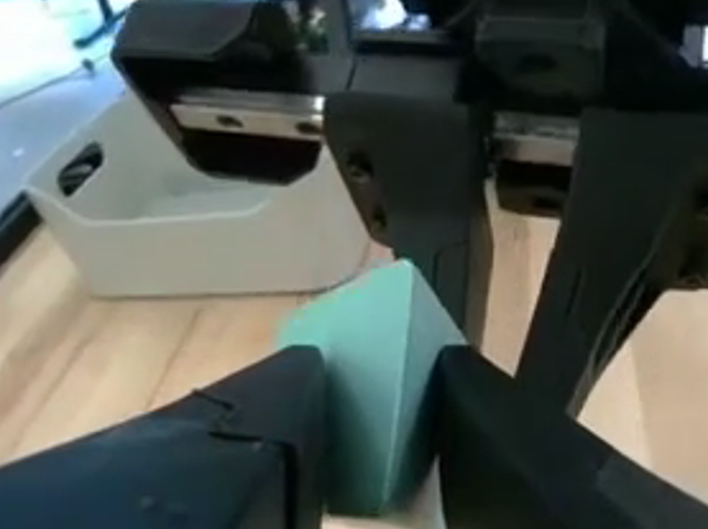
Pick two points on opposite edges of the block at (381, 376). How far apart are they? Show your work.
Physical span ~ 2.8 cm
Edge pixels: (352, 283), (418, 495)
Span in pixels = sqrt((418 - 352)**2 + (495 - 283)**2) = 222 px
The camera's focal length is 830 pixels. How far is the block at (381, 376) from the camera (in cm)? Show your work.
Distance = focal length * physical span / span in pixels = 830 * 2.8 / 222 = 10.5 cm
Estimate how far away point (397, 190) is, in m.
0.167
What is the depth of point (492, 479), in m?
0.075
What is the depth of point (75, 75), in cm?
380.7
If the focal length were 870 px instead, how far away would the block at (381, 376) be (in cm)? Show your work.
Distance = focal length * physical span / span in pixels = 870 * 2.8 / 222 = 11.0 cm
